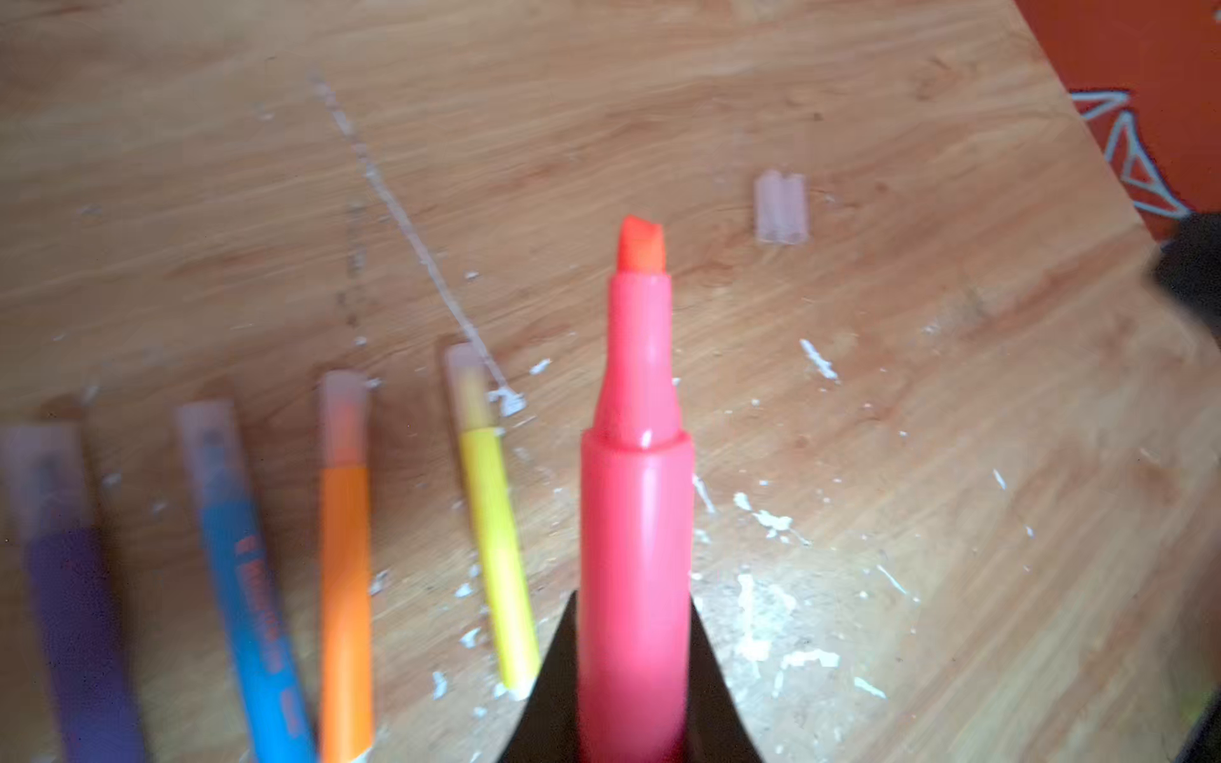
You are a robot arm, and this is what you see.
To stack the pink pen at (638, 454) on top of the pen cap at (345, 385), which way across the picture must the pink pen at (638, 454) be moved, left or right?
left
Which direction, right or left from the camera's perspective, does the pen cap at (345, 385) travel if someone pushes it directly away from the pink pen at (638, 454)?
left
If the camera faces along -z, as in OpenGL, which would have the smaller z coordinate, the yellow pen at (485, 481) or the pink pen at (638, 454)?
the yellow pen
